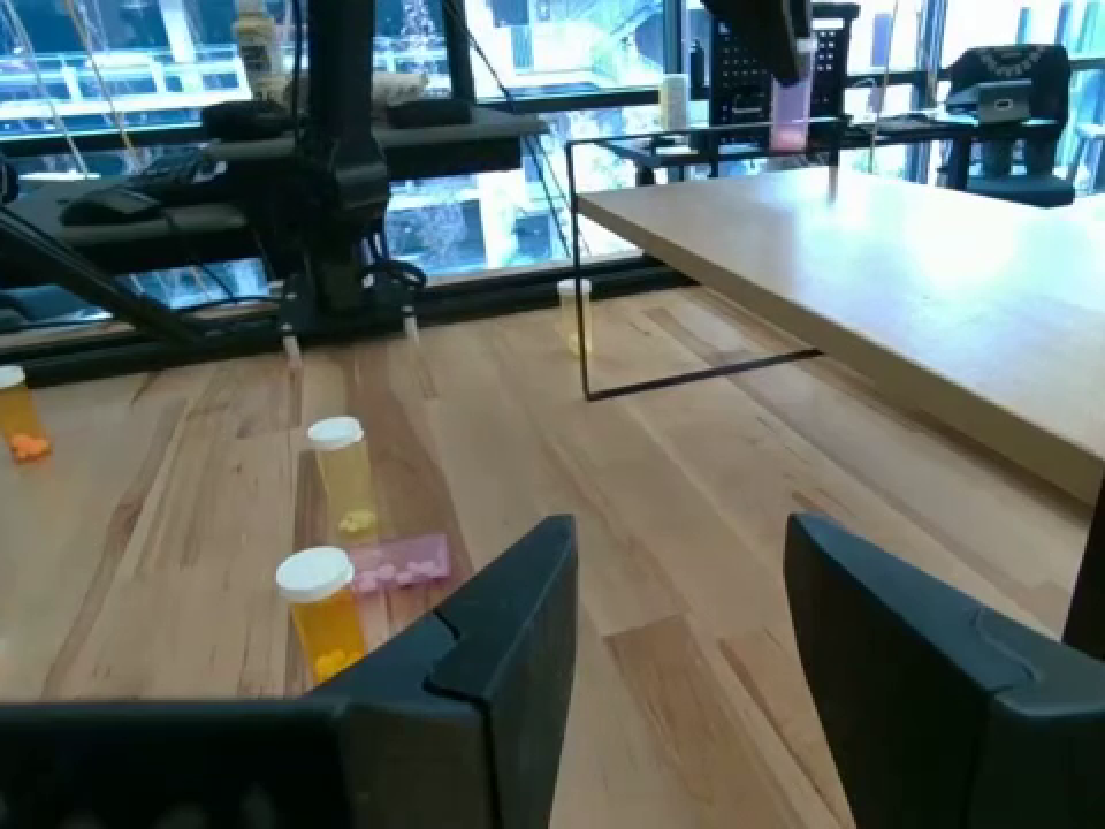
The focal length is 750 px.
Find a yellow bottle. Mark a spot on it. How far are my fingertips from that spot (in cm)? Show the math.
Where the fingertips would meet: at (694, 542), depth ≈ 10.9 cm
Yellow bottle: at (314, 574), depth ≈ 27.3 cm
Ahead = object depth − fingertip depth = 27.3 − 10.9 = 16.4 cm
Right of the fingertips ≈ -12.4 cm
Down from the fingertips ≈ 4.0 cm
Distance = √(ahead² + right² + down²) = √(16.4² + (-12.4)² + 4.0²) = 20.9 cm
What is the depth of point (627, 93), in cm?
354.2
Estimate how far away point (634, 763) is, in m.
0.267
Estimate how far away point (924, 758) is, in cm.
6.8
